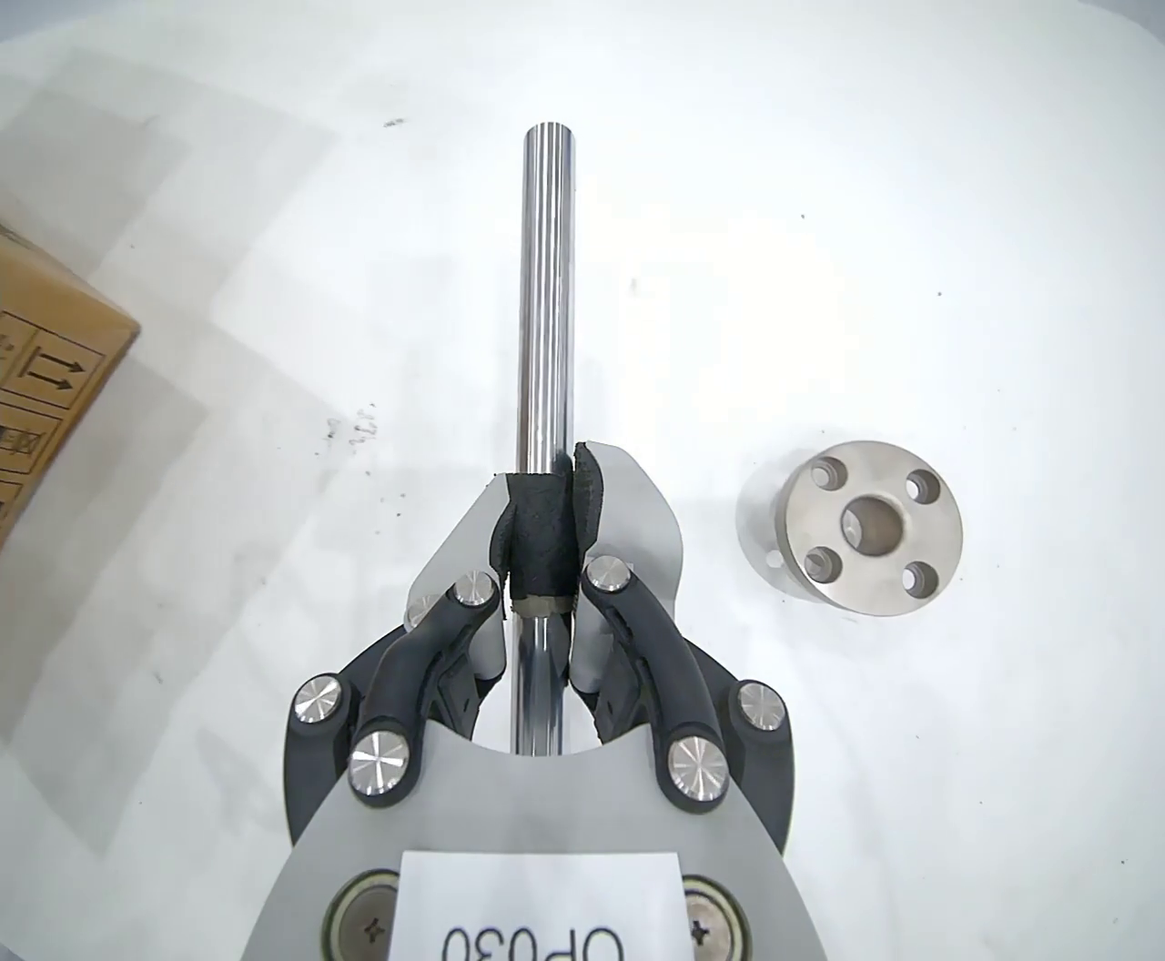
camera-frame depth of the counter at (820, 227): 182mm
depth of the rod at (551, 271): 125mm
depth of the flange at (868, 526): 143mm
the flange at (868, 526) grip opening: 61mm
